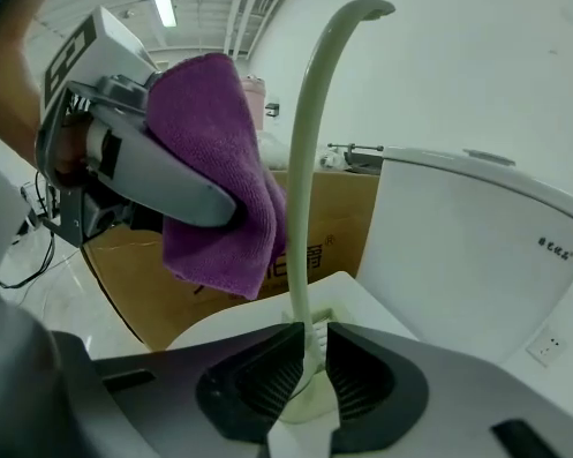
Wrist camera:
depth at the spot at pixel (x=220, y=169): 0.077 metres
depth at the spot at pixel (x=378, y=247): 0.338 metres
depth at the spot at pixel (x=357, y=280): 0.412 metres
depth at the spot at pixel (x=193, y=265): 0.103 metres
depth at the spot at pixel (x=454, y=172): 0.174 metres
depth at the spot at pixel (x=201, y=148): 0.071 metres
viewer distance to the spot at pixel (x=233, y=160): 0.077 metres
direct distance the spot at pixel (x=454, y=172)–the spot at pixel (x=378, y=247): 0.209 metres
